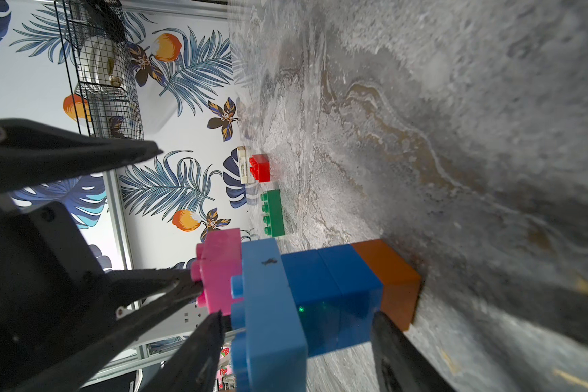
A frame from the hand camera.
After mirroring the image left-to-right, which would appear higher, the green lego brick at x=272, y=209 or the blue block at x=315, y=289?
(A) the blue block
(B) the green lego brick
(B)

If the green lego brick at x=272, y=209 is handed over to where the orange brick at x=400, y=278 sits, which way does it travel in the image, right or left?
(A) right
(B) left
(A)

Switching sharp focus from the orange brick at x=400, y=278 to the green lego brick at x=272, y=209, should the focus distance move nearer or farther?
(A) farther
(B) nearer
(A)

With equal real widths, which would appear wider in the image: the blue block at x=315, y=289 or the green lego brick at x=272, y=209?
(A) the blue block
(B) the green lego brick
(A)

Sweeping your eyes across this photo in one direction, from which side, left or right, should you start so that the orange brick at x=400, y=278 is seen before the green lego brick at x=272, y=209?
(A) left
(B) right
(B)

